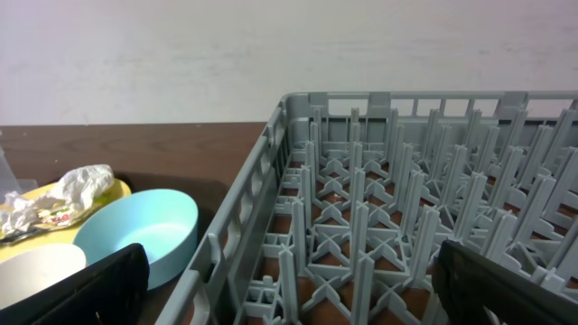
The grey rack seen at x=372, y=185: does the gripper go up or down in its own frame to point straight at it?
down

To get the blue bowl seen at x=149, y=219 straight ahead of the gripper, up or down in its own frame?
down

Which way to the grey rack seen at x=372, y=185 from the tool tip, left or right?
right

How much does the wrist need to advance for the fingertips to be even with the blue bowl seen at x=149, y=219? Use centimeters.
21.1 centimeters

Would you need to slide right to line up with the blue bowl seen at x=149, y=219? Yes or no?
no

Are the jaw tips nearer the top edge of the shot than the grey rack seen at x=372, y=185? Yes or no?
no

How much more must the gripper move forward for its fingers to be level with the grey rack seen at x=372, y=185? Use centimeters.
25.9 centimeters

